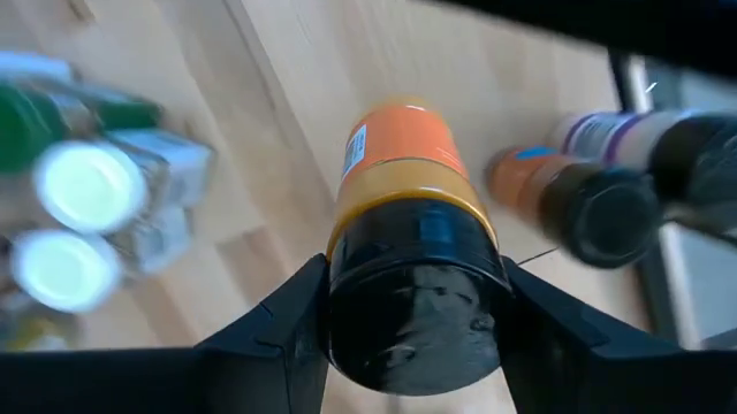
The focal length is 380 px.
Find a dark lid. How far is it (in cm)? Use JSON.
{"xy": [600, 207], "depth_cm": 14.8}
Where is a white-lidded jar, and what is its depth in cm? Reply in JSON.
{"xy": [65, 262], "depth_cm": 19.1}
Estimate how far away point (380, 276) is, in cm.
7.4
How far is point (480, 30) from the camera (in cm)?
22.8
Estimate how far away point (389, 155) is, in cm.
10.9
